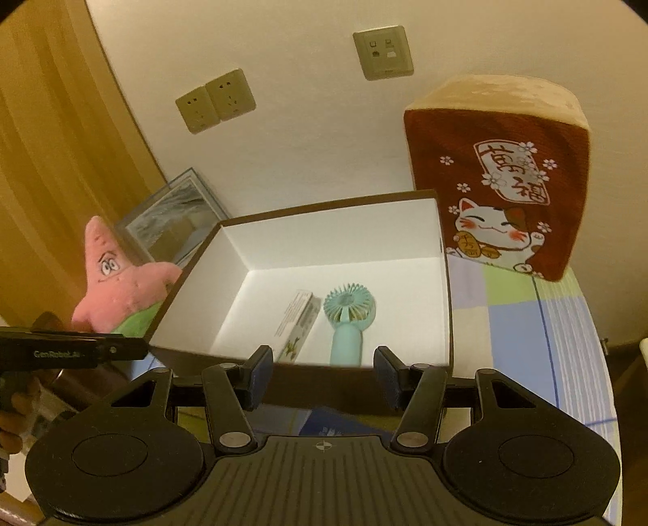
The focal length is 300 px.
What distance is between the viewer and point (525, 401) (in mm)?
65

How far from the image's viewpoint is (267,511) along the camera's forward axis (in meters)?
0.038

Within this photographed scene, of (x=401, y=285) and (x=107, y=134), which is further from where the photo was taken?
(x=107, y=134)

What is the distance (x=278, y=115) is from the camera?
504mm

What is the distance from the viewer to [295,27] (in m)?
0.375

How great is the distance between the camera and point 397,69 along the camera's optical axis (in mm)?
399

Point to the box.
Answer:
(444,291)

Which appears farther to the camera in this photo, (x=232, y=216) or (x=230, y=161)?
(x=232, y=216)

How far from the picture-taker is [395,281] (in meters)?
0.423

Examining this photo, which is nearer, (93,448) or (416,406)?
(93,448)

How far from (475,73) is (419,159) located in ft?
0.751

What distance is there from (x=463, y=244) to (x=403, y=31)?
0.355 meters

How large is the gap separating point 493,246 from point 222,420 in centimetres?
39.7

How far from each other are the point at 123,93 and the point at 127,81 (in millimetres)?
35

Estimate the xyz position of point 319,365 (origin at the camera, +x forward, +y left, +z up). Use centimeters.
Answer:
(22.6, 0.3, -6.6)

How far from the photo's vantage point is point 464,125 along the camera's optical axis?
10.88 inches

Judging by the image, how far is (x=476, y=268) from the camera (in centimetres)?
39.3

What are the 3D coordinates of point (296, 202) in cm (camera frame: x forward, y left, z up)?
(63.8, 5.7, 16.6)
